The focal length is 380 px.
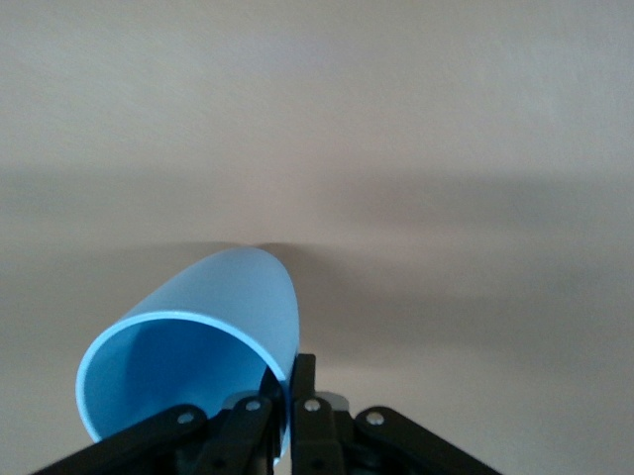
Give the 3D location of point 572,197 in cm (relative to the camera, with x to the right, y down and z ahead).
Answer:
(15.3, -2.5, 23.0)

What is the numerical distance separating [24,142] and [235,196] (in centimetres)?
13.0

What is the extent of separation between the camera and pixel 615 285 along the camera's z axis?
9.67 inches

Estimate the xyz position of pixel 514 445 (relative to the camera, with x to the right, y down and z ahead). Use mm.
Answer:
(146, 155, 285)

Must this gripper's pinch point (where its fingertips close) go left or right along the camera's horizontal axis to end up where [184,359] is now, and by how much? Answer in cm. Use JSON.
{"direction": "left", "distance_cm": 5.4}

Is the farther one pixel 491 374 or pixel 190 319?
pixel 491 374

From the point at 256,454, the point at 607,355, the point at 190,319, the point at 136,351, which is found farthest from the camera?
the point at 607,355

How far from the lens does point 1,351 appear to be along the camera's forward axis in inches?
10.70

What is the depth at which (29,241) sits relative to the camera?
24.7 cm

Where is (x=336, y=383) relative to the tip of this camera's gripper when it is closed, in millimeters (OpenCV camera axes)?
(23, 43, 108)

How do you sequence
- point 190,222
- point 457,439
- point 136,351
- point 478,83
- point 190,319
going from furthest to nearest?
1. point 457,439
2. point 190,222
3. point 478,83
4. point 136,351
5. point 190,319

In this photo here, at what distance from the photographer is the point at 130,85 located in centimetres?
21.8

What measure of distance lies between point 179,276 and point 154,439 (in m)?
0.075

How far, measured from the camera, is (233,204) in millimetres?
236

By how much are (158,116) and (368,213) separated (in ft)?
0.448

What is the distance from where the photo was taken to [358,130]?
222 mm

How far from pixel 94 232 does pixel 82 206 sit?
17 millimetres

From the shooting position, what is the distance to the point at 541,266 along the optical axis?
0.798 feet

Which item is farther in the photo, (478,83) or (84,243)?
(84,243)

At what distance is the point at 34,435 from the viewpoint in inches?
11.55

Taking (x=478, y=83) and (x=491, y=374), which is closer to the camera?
(x=478, y=83)

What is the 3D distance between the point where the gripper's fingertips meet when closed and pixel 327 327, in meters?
0.097

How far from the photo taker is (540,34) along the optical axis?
20.5 centimetres

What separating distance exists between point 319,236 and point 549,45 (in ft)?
0.545

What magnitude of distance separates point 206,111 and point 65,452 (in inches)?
11.27

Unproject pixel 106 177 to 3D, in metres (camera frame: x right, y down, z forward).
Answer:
(-0.131, -0.038, 0.234)

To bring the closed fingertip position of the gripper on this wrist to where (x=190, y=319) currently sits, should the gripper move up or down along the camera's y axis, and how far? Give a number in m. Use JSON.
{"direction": "up", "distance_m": 0.035}
